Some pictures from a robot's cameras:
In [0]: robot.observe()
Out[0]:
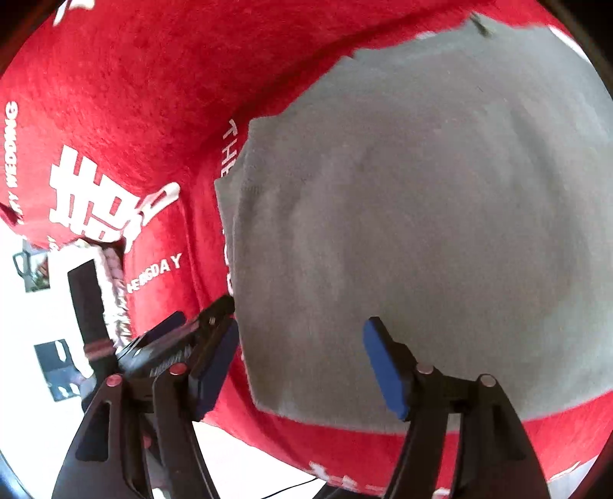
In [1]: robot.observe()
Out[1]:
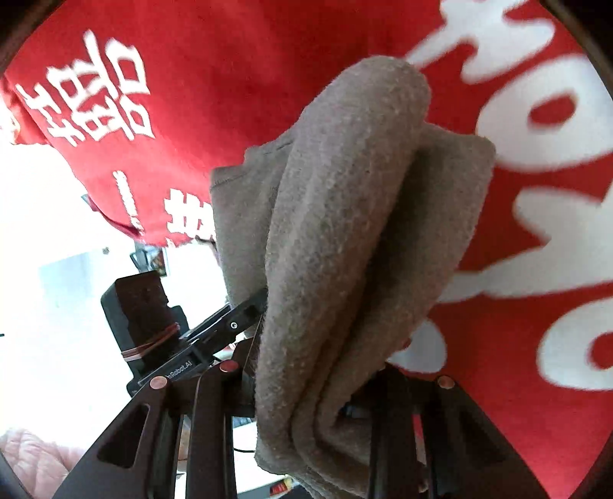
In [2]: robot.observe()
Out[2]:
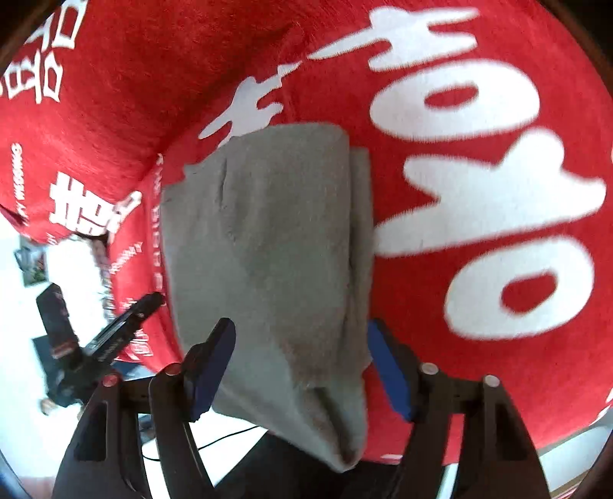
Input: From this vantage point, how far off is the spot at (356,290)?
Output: About 15.0 cm.
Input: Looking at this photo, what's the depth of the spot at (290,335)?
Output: About 15.4 cm.
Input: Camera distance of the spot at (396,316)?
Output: About 15.4 cm.
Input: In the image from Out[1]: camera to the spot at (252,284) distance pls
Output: About 18.0 cm.
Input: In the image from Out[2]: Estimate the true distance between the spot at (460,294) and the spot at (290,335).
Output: About 11.7 cm.
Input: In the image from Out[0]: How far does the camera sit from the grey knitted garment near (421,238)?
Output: About 12.6 cm.
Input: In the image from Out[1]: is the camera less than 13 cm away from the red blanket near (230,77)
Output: No.
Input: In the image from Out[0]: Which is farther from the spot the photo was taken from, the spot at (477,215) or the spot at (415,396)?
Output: The spot at (477,215).
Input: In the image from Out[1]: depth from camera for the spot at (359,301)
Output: About 7.6 cm.
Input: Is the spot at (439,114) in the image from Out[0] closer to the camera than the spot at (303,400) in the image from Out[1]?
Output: No.
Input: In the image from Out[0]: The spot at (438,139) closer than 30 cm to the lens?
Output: Yes.
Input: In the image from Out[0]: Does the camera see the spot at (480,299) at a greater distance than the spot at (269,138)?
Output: No.
